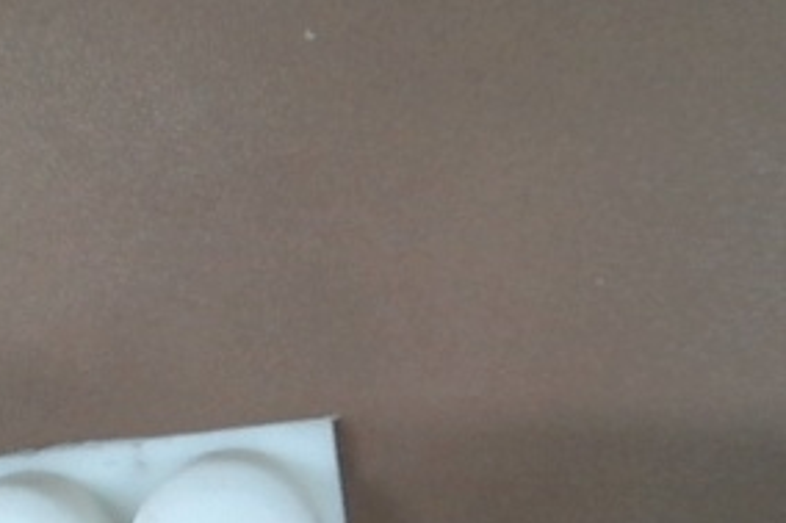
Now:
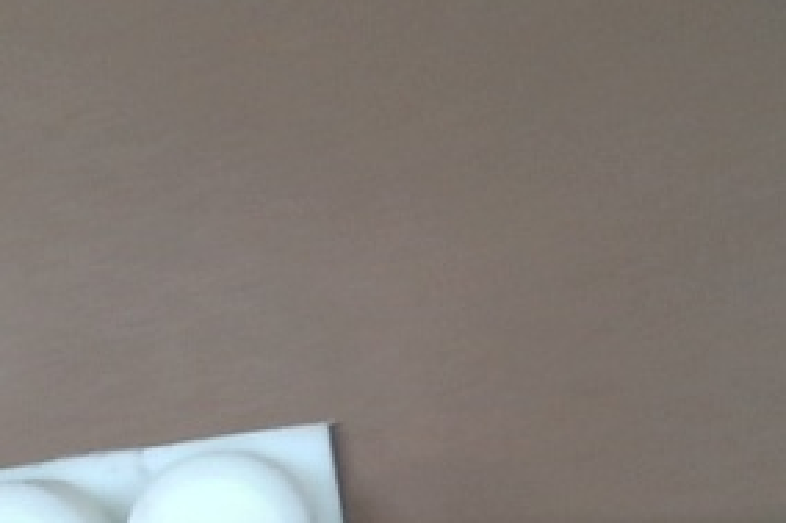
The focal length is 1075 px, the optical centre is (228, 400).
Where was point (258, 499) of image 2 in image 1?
moved
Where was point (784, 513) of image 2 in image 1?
out of view
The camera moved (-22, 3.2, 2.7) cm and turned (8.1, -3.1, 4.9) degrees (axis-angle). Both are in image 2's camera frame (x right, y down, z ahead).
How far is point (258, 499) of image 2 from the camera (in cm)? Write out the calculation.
In image 1: it moved, so can't triangulate
Estimated depth ~ 14.8 cm
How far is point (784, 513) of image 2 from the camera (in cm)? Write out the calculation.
In image 1: out of view, so can't triangulate
Estimated depth ~ 16.1 cm
